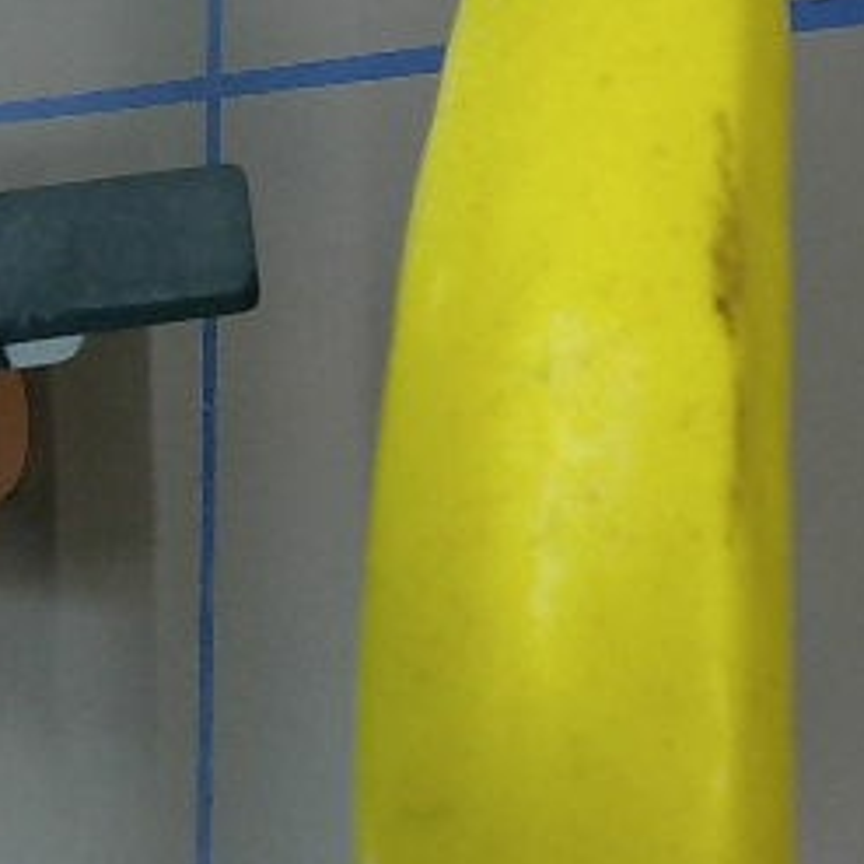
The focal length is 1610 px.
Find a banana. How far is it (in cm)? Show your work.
Position in the image: (582, 543)
Opposite edges: (383, 430), (788, 430)
Size in pixels = 788 - 383 = 405 px
True size: about 3.8 cm
Depth = focal length * true size / size in pixels = 1610 * 3.8 / 405 = 15.1 cm
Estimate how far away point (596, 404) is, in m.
0.144
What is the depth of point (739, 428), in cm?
14.6
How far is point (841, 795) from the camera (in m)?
0.465
